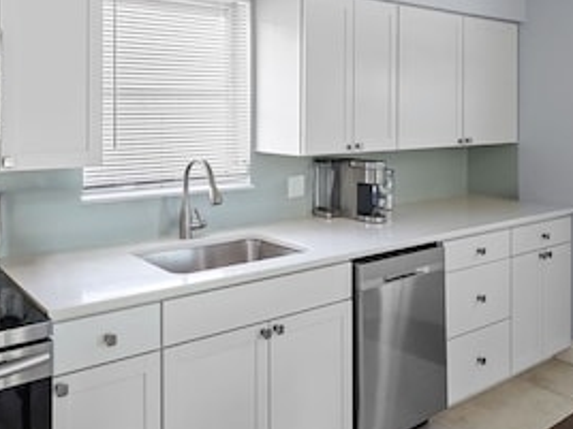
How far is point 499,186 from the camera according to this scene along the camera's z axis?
4358 millimetres

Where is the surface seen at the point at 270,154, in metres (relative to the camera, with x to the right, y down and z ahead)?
(-0.10, -0.33, 3.05)

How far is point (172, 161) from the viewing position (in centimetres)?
270

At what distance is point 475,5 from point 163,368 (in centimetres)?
290

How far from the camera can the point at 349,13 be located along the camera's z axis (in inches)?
114

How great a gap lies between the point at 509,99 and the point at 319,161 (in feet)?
5.01

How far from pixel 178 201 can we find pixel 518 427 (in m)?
2.04

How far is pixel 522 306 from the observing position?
3.70m

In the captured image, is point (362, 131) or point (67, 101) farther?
point (362, 131)

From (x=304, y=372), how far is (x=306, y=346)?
0.10 meters

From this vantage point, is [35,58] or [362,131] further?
[362,131]

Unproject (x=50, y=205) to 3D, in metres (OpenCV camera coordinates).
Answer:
(-0.97, -0.03, 2.20)

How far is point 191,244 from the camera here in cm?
257

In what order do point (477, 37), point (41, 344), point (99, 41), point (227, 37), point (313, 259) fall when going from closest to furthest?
1. point (41, 344)
2. point (99, 41)
3. point (313, 259)
4. point (227, 37)
5. point (477, 37)

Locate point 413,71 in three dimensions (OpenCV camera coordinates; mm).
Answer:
(681, -824, 3334)

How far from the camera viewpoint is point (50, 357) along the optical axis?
5.41 ft

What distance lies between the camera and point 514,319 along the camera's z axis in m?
3.64

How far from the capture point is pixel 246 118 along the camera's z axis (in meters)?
2.97

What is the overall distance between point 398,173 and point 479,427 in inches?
57.6

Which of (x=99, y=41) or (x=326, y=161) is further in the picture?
(x=326, y=161)

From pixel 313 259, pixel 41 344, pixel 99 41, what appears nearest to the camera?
pixel 41 344

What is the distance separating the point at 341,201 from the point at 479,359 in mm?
1060

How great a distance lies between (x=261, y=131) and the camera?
295cm
